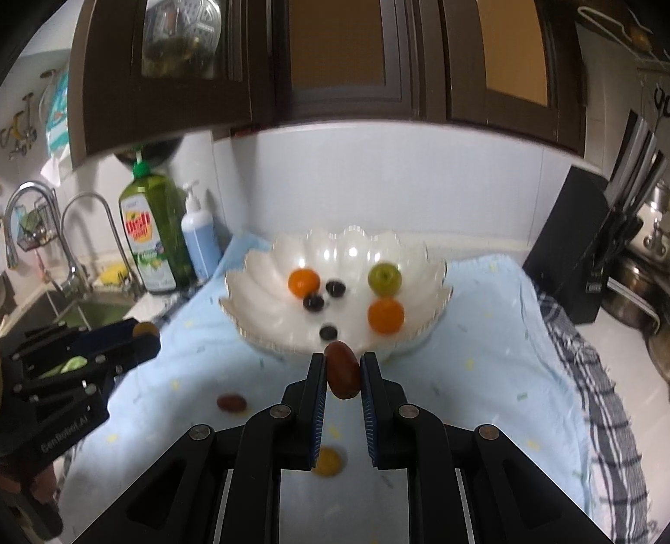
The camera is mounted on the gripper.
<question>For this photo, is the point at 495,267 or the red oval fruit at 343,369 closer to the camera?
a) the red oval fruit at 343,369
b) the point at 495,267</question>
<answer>a</answer>
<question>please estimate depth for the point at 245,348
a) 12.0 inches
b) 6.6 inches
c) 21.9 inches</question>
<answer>a</answer>
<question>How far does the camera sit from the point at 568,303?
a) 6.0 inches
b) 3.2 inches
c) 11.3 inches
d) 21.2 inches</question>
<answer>c</answer>
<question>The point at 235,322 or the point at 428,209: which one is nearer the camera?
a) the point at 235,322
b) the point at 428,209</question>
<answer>a</answer>
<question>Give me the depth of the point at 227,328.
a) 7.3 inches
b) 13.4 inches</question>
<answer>b</answer>
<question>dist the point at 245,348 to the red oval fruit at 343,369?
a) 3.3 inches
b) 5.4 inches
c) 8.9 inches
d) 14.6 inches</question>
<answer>c</answer>
